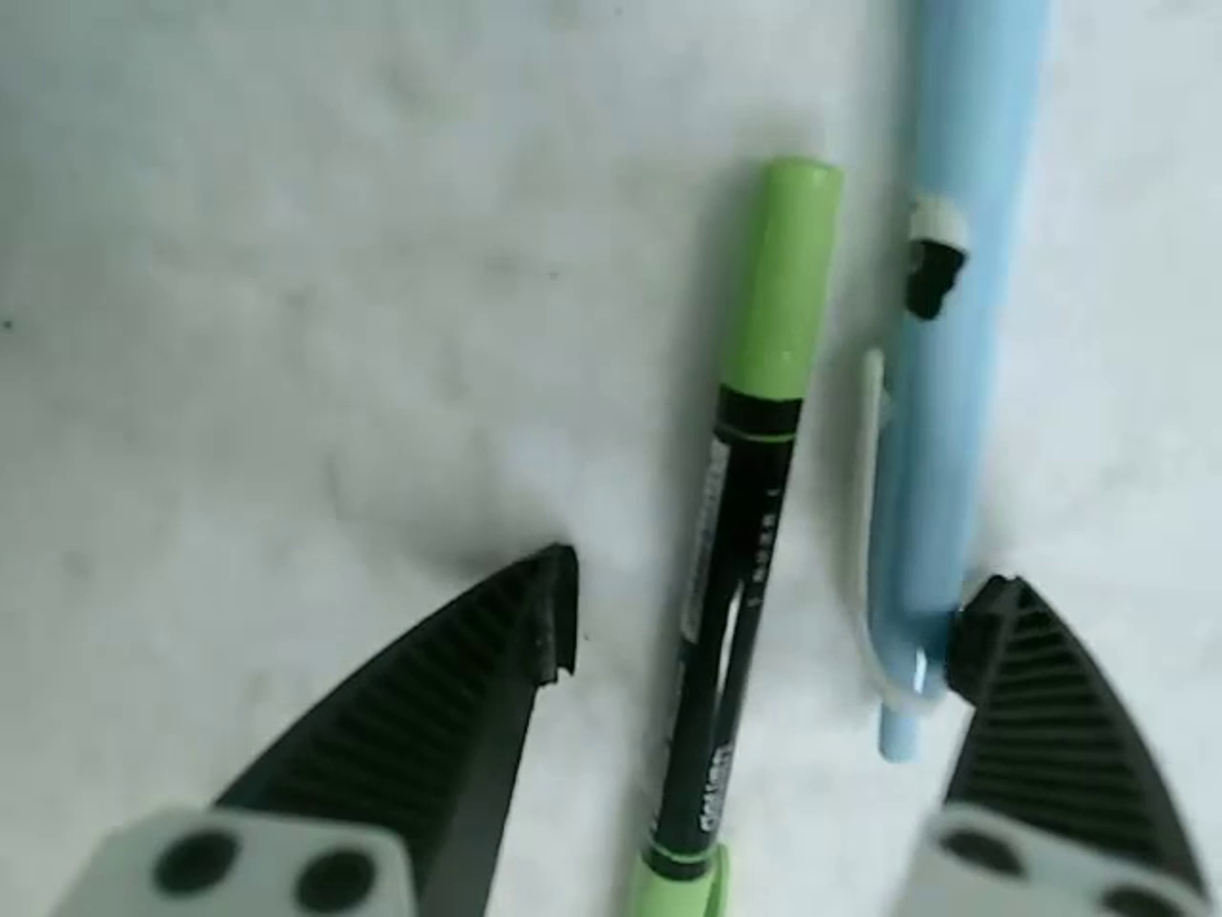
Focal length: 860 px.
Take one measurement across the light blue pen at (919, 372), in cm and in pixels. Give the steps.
Actual size ≈ 1.7 cm
Opposite edges: (865, 364), (990, 383)
Apparent size = √((990 - 865)² + (383 - 364)²) = 126 px
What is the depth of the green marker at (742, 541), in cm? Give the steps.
Actual size ≈ 1.1 cm
Opposite edges: (697, 534), (773, 546)
Apparent size = √((773 - 697)² + (546 - 534)²) = 77 px
Distance from the camera = focal length × actual size / apparent size = 860 × 1.1 / 77 = 12.3 cm
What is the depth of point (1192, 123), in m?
0.11
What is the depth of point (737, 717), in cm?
14.1
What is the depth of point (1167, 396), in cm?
12.6
